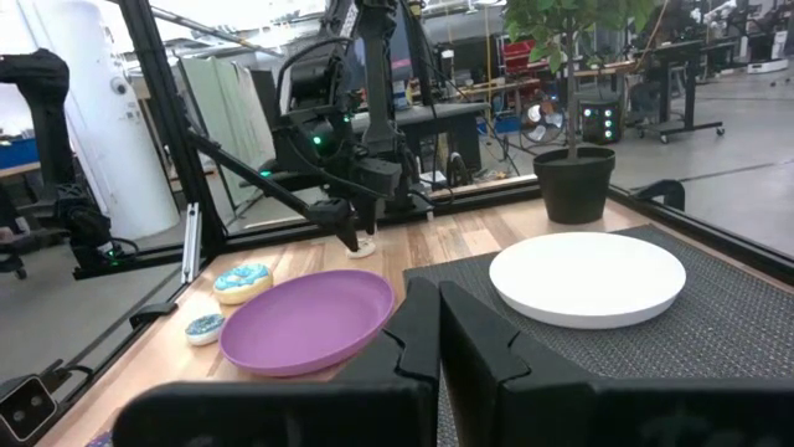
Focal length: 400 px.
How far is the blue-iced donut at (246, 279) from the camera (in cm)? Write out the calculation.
Real size ≈ 7.6 cm
Edges: (216, 296), (268, 270)
Size in pixels = √((268 − 216)² + (296 − 270)²) = 58 px
Depth = focal length × real size / size in pixels = 400 × 7.6 / 58 = 52.4 cm
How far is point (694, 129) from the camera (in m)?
3.417
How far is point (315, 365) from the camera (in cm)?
36.5
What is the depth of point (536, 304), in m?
0.392
